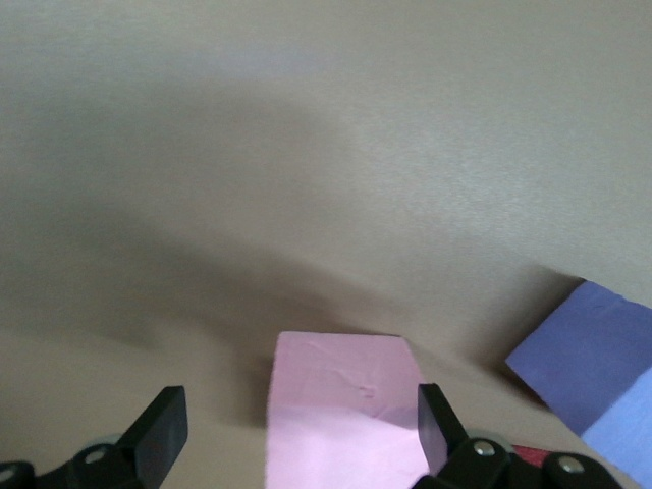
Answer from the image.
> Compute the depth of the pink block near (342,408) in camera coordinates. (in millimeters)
144 mm
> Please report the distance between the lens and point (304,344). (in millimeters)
186 mm
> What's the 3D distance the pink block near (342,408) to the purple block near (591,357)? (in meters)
0.113 m
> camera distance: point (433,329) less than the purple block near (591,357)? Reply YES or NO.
NO
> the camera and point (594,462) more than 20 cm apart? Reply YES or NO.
NO
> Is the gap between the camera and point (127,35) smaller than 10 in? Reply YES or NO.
YES
